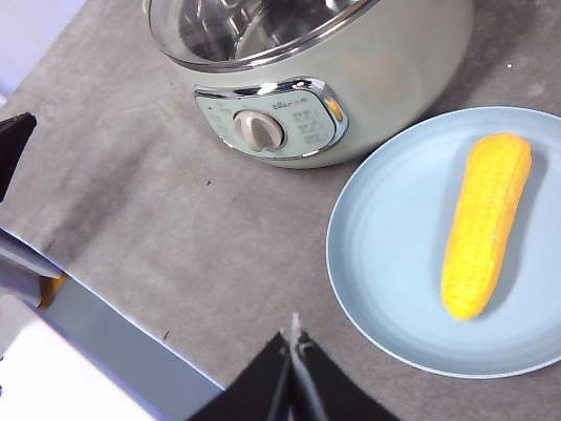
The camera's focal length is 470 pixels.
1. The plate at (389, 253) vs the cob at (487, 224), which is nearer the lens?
The cob
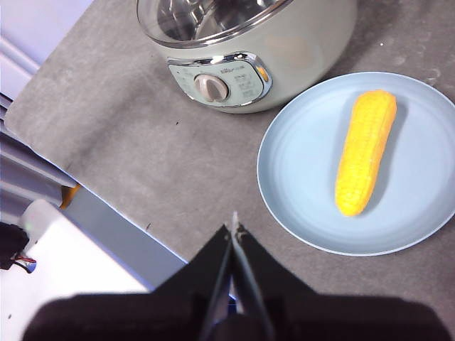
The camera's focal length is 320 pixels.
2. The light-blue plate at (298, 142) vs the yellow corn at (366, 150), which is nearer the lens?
The yellow corn
